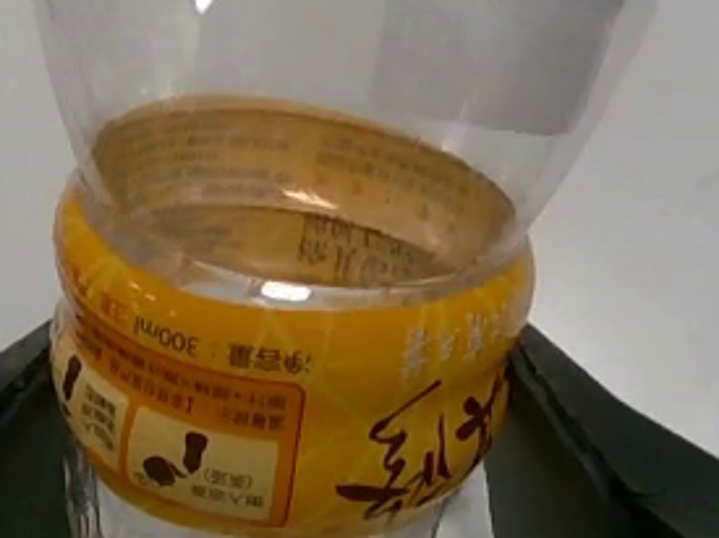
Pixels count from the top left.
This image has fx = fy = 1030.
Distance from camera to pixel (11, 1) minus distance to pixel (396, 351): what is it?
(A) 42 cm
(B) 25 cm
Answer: (A)
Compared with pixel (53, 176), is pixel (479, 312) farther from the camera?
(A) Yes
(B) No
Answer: (B)
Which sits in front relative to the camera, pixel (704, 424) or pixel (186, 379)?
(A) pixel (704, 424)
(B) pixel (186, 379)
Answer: (B)
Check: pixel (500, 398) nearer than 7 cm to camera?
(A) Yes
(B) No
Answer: (B)
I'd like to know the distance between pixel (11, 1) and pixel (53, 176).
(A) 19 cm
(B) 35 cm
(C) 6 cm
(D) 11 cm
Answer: (D)
